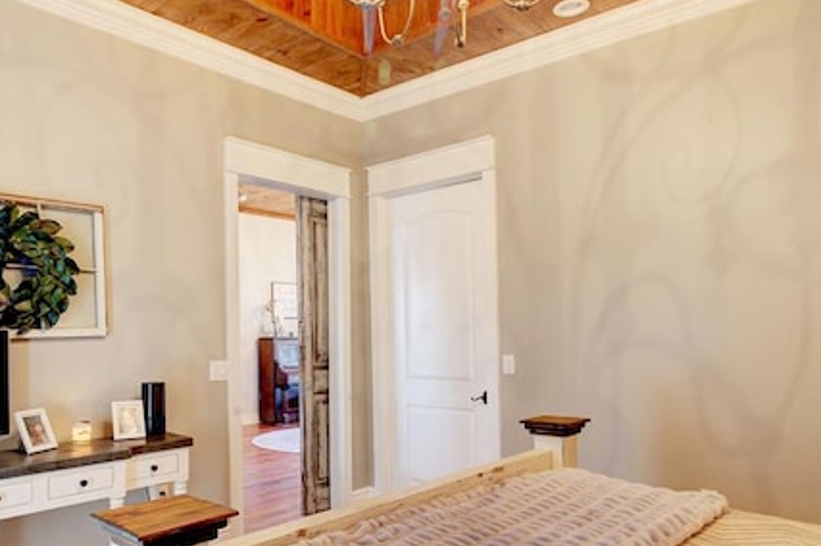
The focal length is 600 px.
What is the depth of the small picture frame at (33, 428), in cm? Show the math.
Edge pixels: (29, 408), (43, 452)
Physical size ≈ 19.6 cm
Apparent size = √((43 − 29)² + (452 − 408)²) = 46 px
Depth = focal length × physical size / apparent size = 600 × 19.6 / 46 = 255.7 cm
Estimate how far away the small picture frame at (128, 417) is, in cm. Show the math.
Edge pixels: (128, 400), (128, 439)
Physical size ≈ 19.0 cm
Apparent size = 439 − 400 = 39 px
Depth = focal length × physical size / apparent size = 600 × 19.0 / 39 = 292.3 cm
